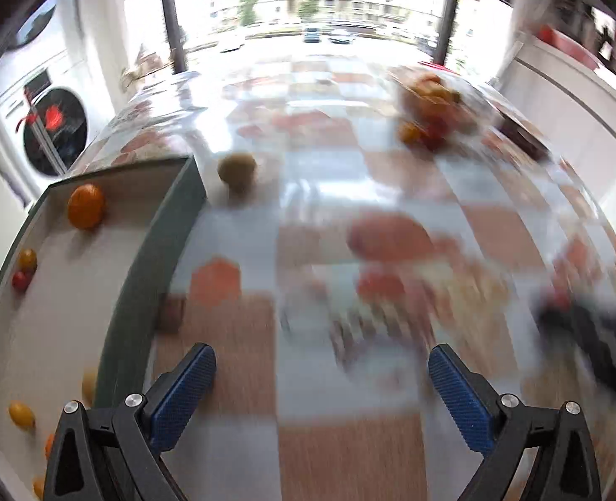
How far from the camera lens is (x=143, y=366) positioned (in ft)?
0.333

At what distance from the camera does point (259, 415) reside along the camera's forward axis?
0.094 meters

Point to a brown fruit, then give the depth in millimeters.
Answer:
(236, 170), 164 millimeters

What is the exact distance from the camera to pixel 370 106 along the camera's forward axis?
258mm

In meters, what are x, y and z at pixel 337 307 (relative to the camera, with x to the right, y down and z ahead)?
(0.014, 0.028, 0.123)

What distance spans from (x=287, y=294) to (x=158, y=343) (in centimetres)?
7.4

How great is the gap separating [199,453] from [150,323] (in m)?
0.069

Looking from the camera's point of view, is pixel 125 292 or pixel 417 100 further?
pixel 417 100

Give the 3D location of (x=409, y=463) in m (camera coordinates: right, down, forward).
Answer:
(0.043, 0.092, 0.078)

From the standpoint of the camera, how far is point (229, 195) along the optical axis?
171 millimetres

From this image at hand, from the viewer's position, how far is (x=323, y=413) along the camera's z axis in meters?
0.094

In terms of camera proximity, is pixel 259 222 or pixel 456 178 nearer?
pixel 259 222

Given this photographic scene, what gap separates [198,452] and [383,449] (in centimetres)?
8.3

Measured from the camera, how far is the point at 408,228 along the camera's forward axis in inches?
5.96

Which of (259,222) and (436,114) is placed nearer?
(259,222)

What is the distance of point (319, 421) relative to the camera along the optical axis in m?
0.092

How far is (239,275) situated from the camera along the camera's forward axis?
135 millimetres

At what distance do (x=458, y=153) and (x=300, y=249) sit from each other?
18.7 centimetres
